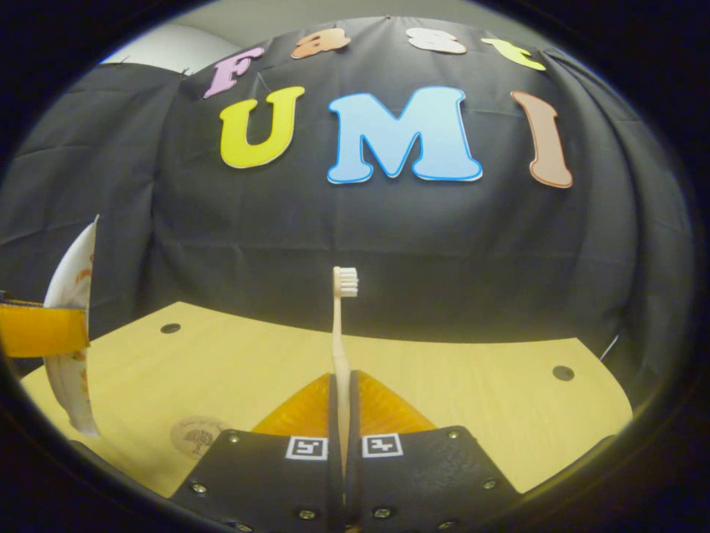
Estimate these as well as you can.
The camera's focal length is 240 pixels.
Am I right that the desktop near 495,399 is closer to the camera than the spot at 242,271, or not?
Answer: yes
